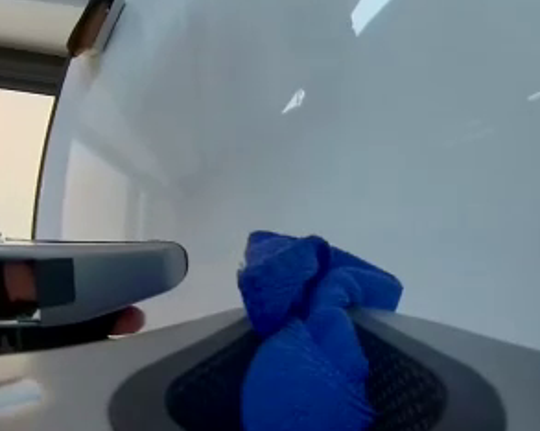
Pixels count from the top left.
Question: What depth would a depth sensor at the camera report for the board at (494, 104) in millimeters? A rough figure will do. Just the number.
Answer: 154

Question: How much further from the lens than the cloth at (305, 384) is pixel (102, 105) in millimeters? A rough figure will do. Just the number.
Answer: 282

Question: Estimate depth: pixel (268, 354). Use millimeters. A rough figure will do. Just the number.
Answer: 88

